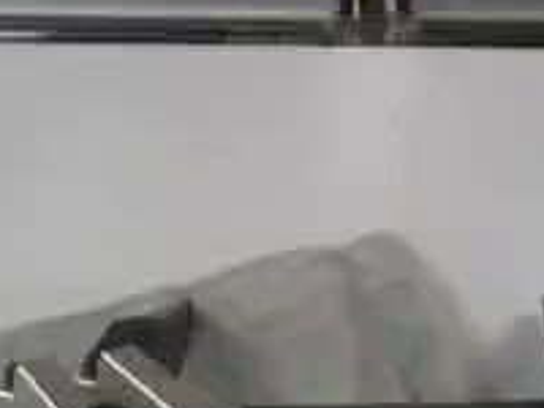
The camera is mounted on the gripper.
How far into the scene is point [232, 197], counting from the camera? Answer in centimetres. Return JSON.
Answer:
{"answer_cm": 25.9}
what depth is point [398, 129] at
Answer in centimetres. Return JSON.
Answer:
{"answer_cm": 27.9}
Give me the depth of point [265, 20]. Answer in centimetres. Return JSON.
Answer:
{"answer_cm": 106.7}
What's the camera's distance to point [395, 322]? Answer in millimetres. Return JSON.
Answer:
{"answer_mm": 224}
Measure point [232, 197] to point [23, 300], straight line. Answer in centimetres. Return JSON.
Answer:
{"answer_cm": 6.2}
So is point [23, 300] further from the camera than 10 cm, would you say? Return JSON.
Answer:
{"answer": true}
